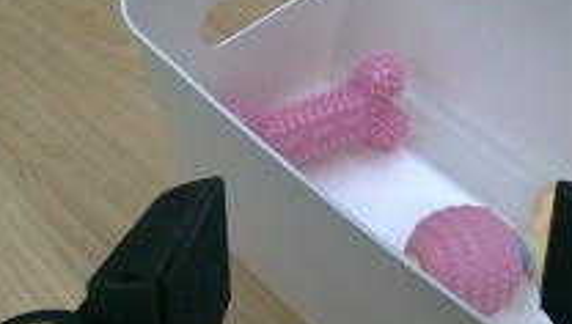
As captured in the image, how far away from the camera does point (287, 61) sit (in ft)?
1.15

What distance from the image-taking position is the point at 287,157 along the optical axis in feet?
1.10

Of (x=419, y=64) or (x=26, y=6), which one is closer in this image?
(x=419, y=64)

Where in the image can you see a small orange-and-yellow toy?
(545,215)

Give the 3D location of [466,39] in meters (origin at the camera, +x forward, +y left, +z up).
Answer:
(0.340, -0.104, 0.070)

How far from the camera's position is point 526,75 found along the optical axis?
322 millimetres

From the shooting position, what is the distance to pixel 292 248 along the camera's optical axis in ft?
0.77

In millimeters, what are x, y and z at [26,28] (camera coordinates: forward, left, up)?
(452, 184, 95)

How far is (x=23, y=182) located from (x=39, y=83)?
0.08 m

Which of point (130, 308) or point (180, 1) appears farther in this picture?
point (180, 1)

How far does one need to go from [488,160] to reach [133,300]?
319mm

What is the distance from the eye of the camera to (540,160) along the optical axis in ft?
1.12

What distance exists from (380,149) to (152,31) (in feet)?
0.51

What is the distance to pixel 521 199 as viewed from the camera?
1.116 ft

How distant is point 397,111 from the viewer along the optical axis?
0.35m

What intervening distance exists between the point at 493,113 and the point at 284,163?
0.21 m

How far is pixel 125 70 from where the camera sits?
0.42 metres

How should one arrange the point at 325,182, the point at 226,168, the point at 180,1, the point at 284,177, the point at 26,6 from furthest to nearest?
the point at 26,6 > the point at 325,182 > the point at 180,1 > the point at 226,168 > the point at 284,177
